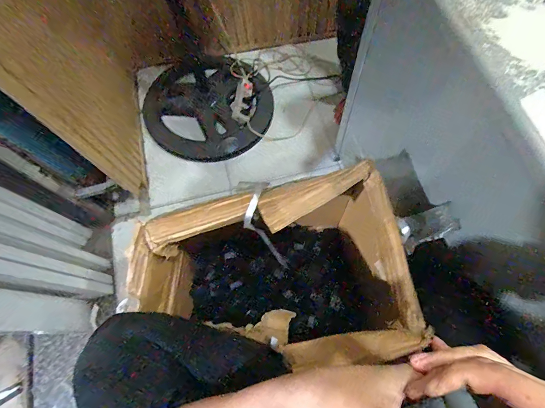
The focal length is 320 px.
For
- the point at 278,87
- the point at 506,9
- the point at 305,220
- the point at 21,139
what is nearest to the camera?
the point at 506,9

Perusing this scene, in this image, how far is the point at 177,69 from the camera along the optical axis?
114.8cm

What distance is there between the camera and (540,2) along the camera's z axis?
0.325 metres

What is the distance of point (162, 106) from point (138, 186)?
289 millimetres

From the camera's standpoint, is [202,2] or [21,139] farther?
[202,2]

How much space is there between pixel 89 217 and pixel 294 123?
75.6 cm

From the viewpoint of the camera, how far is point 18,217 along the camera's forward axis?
850 millimetres

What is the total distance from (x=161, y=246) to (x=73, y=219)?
1.888 ft

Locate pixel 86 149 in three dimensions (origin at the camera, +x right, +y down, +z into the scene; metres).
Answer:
(-0.466, -0.138, 0.866)

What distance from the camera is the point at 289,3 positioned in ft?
4.111

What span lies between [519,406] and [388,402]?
69 millimetres

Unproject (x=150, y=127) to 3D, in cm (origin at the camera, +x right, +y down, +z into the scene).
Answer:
(-41.3, -26.6, 115.5)

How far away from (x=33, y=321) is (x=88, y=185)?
37.4cm

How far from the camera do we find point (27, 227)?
0.896 metres

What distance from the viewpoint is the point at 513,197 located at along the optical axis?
452 millimetres

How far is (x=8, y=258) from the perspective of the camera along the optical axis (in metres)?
0.710

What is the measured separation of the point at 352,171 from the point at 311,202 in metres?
0.084

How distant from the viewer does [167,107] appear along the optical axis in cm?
116.3

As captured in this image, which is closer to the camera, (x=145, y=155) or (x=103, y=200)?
(x=103, y=200)

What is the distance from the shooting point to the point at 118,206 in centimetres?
109.4

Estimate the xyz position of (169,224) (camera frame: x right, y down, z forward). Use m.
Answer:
(-0.173, 0.035, 0.571)

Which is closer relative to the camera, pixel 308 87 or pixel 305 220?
pixel 305 220

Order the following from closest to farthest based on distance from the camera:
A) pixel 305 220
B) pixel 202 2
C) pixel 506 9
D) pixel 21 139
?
pixel 506 9 < pixel 21 139 < pixel 305 220 < pixel 202 2
